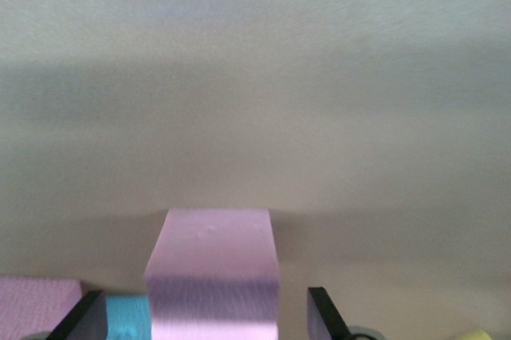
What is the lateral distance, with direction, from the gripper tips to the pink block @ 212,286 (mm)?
right 3
